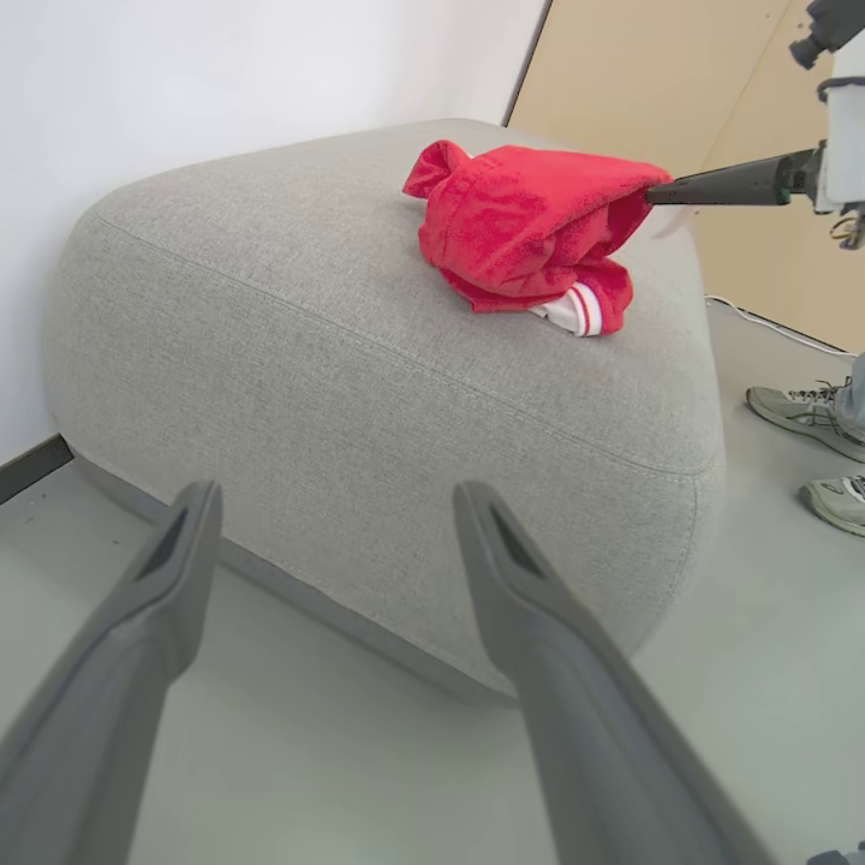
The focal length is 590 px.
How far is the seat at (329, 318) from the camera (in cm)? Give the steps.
Real span: about 50.3 cm
Endpoints: (114, 189), (710, 546)
Span in the image = sqrt((710 - 114)^2 + (546 - 189)^2) = 695 px
Depth = focal length * real span / span in the image = 590 * 50.3 / 695 = 42.7 cm
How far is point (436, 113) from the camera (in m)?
1.086
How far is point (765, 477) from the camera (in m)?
0.986
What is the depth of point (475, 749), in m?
0.506
